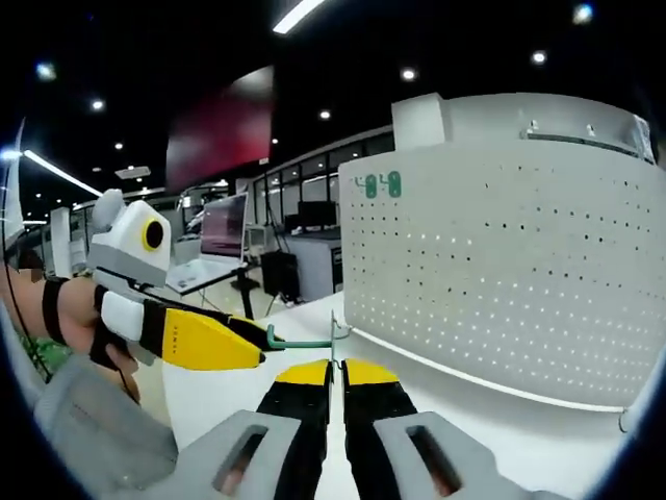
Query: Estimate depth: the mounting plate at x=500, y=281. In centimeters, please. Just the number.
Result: 24.0
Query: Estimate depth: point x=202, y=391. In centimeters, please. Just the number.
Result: 27.4
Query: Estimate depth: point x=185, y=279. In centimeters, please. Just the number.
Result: 57.9
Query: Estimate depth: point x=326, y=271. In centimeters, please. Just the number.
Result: 236.6
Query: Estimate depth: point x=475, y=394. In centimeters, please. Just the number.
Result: 24.4
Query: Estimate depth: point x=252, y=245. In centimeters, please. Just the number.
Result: 507.4
